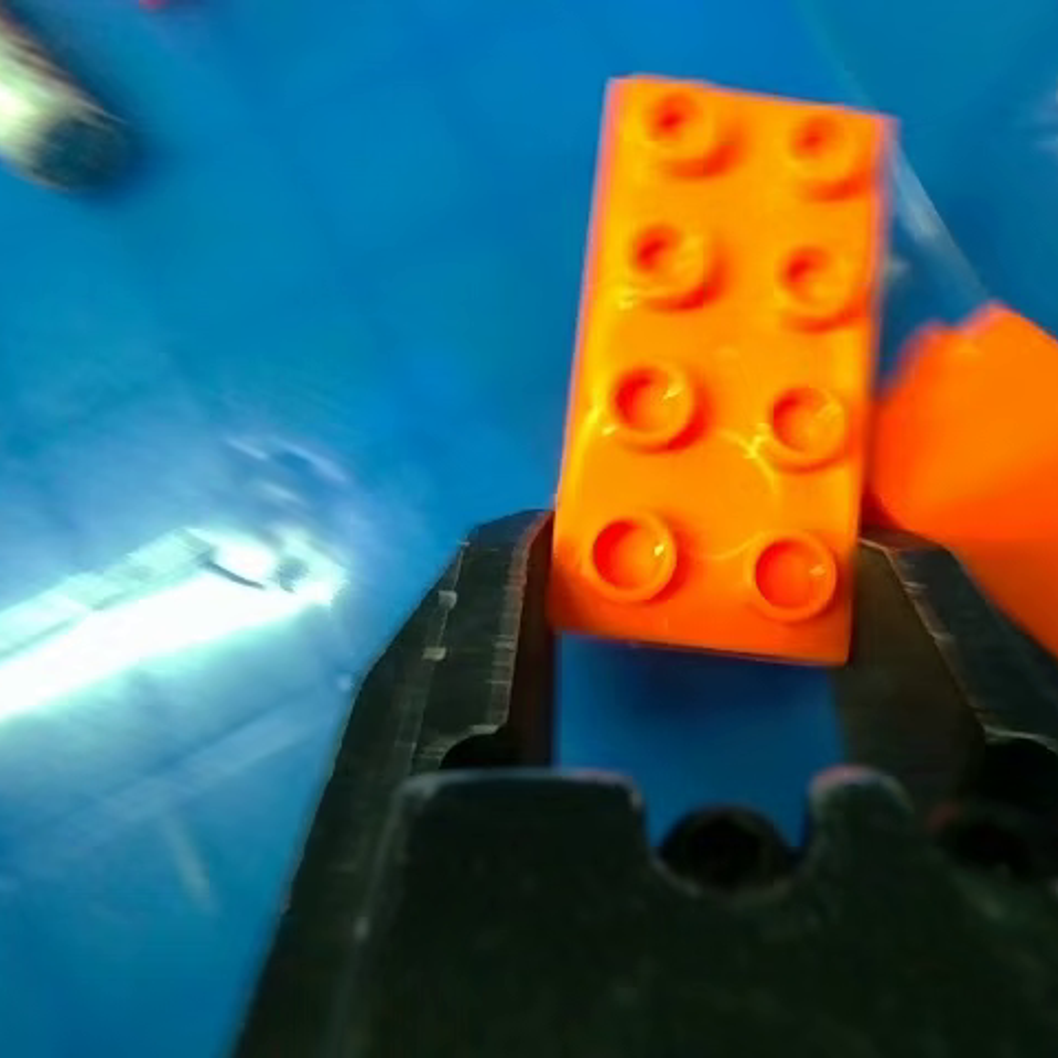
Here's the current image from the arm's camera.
1. Does the studded orange brick stretch wider than 2 centimetres? True or false?
true
2. Length of the studded orange brick (longest side)?
6 centimetres
3. Depth of the studded orange brick from the viewer?
9 centimetres
